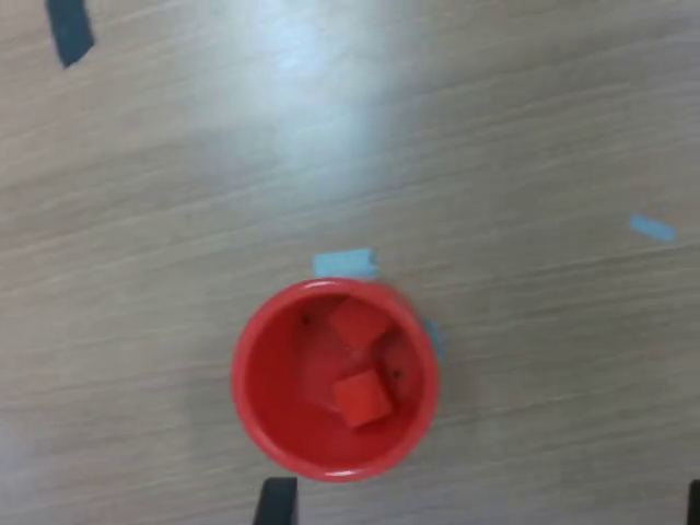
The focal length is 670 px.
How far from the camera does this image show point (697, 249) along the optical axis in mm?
345

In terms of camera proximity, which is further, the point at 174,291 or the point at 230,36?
the point at 174,291

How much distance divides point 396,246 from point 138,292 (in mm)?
153

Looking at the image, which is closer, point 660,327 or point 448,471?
point 660,327

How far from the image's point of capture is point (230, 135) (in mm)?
369

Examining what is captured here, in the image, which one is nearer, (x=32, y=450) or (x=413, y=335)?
(x=413, y=335)

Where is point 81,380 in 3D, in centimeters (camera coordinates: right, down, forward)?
(-16.0, 6.9, 40.3)

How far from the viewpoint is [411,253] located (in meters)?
0.365

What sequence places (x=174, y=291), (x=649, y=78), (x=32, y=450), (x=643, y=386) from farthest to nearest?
(x=32, y=450)
(x=174, y=291)
(x=643, y=386)
(x=649, y=78)

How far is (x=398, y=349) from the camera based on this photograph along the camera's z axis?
36.3 centimetres

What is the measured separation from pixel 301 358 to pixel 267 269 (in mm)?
53

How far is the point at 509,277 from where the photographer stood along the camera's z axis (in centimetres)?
36.0

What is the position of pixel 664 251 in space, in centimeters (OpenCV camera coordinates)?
(16.2, -0.7, 34.7)

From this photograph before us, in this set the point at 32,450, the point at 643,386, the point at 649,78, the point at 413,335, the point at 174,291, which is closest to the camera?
the point at 413,335

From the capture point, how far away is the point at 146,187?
14.97 inches

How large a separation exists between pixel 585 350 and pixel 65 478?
1.039ft

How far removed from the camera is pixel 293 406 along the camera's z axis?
0.358 metres

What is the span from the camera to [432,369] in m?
0.296

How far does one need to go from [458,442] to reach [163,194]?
21.7 centimetres

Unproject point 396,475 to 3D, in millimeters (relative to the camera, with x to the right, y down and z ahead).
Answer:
(27, 121, 385)

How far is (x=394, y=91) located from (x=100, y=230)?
0.185m

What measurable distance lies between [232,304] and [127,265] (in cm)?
6.5

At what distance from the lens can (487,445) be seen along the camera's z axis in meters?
0.375
